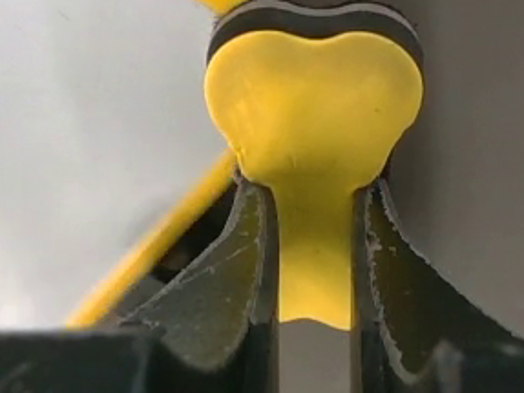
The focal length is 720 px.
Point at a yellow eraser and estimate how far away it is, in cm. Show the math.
Location: (313, 108)
Edges: (314, 39), (314, 320)
Apparent span = 320 − 39 = 281 px
Real span ≈ 5.7 cm
Distance from the camera = focal length × real span / apparent span = 720 × 5.7 / 281 = 14.6 cm
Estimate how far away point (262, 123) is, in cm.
13.6
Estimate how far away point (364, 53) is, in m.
0.133
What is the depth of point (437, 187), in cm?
16.8
